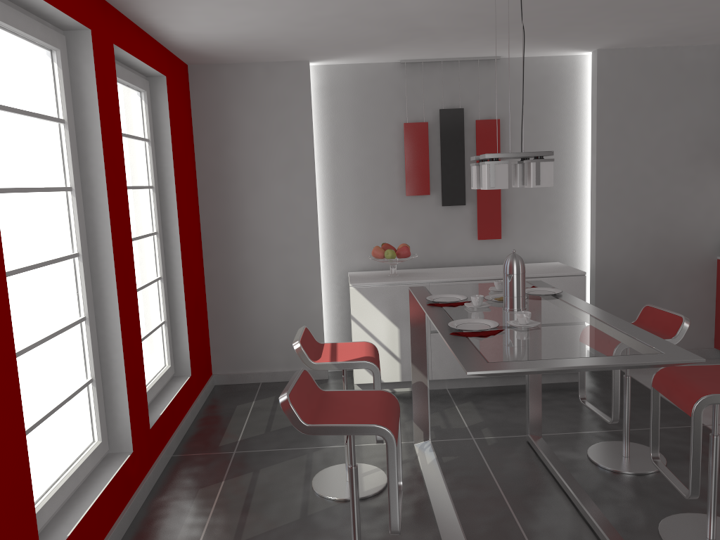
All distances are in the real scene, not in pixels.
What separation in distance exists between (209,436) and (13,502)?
212cm

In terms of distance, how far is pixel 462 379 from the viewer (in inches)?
192

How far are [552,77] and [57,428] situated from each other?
4.48m

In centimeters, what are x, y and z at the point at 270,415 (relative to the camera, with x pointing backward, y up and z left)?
(-448, -105, 64)

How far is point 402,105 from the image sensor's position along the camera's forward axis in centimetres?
519

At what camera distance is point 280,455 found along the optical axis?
3.82 meters

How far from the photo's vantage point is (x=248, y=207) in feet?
16.6

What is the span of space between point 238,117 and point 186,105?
401 millimetres

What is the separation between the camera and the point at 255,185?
5032 mm

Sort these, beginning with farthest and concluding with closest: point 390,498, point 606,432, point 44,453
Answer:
point 606,432
point 44,453
point 390,498

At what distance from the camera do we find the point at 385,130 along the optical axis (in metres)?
5.21

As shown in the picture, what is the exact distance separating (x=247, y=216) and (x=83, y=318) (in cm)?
222

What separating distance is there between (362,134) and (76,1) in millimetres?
2740

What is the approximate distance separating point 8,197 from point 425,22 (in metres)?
2.64

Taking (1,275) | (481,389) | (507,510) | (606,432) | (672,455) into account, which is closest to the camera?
(1,275)

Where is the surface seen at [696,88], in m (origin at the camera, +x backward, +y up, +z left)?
(-5.05, 1.47, -2.73)

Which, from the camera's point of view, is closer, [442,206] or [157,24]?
[157,24]

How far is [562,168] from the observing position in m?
5.31

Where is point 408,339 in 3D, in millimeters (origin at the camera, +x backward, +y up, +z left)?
(-4769, -530, -368)

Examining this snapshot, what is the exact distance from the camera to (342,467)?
359 cm

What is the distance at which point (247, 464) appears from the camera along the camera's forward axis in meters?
3.71

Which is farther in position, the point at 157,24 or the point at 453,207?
the point at 453,207
